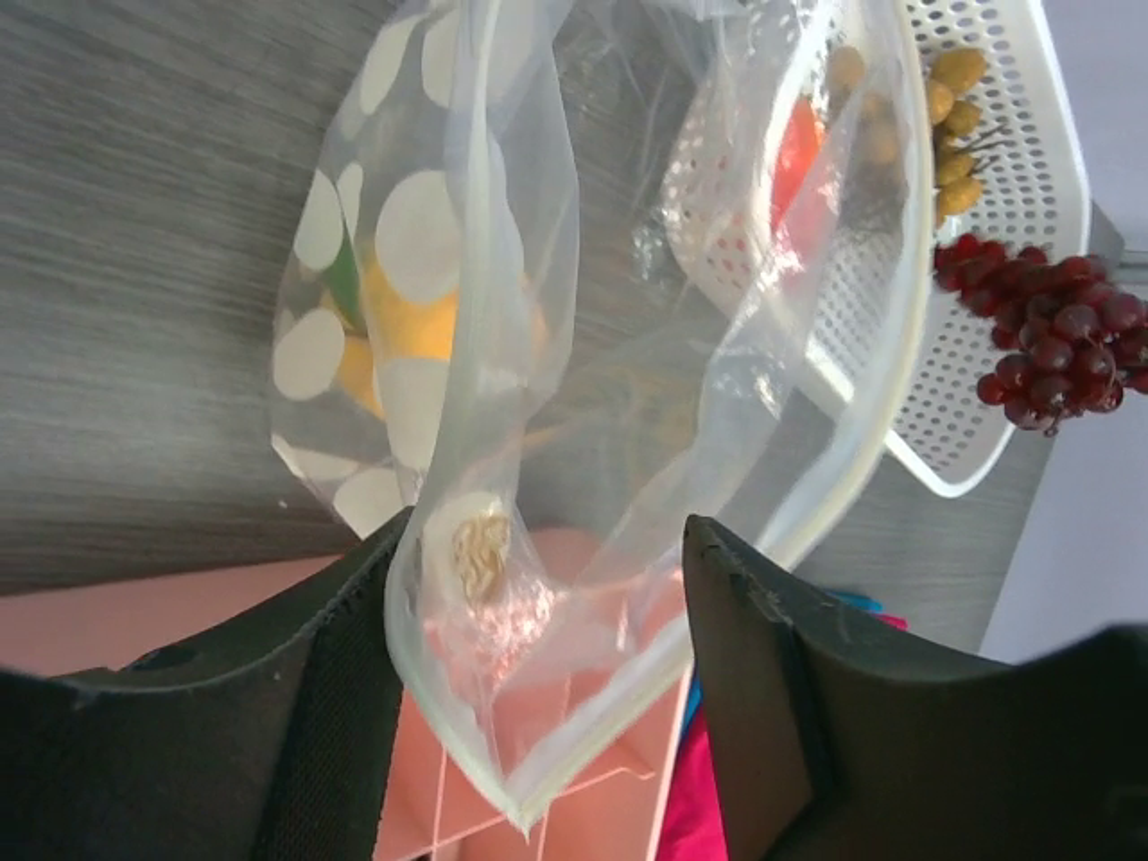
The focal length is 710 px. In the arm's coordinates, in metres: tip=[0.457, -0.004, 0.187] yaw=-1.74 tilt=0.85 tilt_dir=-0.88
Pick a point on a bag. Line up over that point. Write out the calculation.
Bag: at (592, 451)
Where the gripper would land: (306, 388)
Gap right in the image ≈ 0.140 m
Gap up in the image ≈ -0.049 m
Image right, in the arm's axes = (cos(yaw), sin(yaw)) = (cos(-1.74), sin(-1.74)) = (-0.168, -0.986)
Image up, in the arm's axes = (-sin(yaw), cos(yaw)) = (0.986, -0.168)
Move = gap right * image right + gap up * image up = 0.140 * (-0.168, -0.986) + (-0.049) * (0.986, -0.168) = (-0.072, -0.130) m
Goal = tip + move = (0.457, -0.004) + (-0.072, -0.130) = (0.385, -0.134) m
Length of the move = sqrt((-0.072)^2 + (-0.130)^2) = 0.149 m
Lined up to begin with (within 0.02 m)? 0.149 >= 0.02, so no
